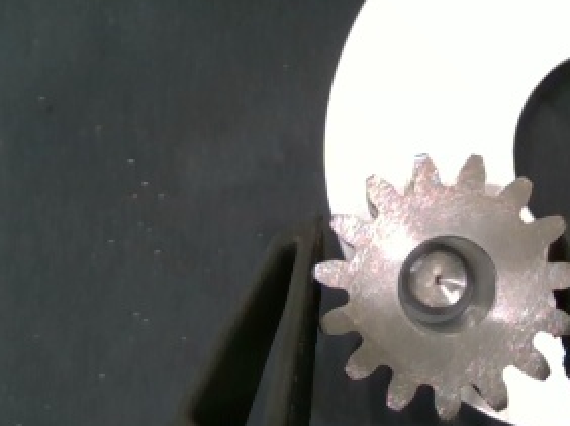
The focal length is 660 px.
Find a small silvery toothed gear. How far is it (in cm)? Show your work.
Location: (449, 279)
Endpoints: (423, 156), (467, 386)
Size in pixels = √((467 − 423)² + (386 − 156)²) = 234 px
Actual size ≈ 3.8 cm
Depth = focal length × actual size / size in pixels = 660 × 3.8 / 234 = 10.7 cm
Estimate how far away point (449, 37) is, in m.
0.155
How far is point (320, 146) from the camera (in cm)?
16.1
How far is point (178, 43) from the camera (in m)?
0.158
